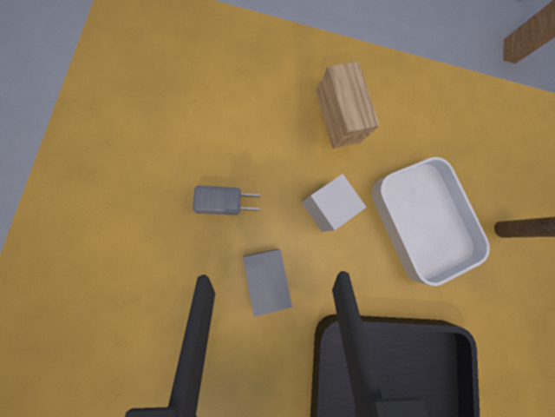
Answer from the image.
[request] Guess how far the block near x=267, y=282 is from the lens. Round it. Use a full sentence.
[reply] Along the camera's viewing axis, the block near x=267, y=282 is 0.20m out.
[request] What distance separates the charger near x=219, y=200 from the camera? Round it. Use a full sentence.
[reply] The charger near x=219, y=200 sits 0.21m from the camera.
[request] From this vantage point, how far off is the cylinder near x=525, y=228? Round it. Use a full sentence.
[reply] The cylinder near x=525, y=228 appears at a camera distance of 0.22m.
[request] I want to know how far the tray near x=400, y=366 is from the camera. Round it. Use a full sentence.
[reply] The tray near x=400, y=366 is at a depth of 0.22m.
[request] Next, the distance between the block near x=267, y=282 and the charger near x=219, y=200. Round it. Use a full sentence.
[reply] The real-world distance between the block near x=267, y=282 and the charger near x=219, y=200 is approximately 0.08m.
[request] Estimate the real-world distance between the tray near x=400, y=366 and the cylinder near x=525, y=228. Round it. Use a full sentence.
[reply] The cylinder near x=525, y=228 lies at a distance from the tray near x=400, y=366 of about 0.18m.
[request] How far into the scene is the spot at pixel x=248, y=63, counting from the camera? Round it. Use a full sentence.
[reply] Along the camera's viewing axis, the spot at pixel x=248, y=63 is 0.25m out.
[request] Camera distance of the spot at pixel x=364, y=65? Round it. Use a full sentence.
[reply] The z-distance from the camera to the spot at pixel x=364, y=65 is 0.26m.
